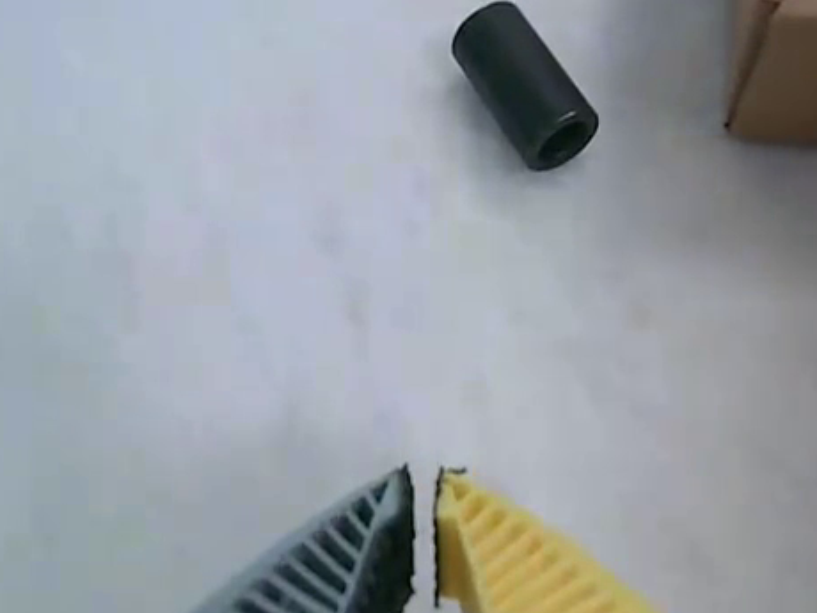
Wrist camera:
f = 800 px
**Question:** With the gripper opened to 35mm, will the bare sleeve fit between the fingers? (yes/no)
**Answer:** yes

**Question:** length the bare sleeve please
Roughly is fine.
**Answer:** 39mm

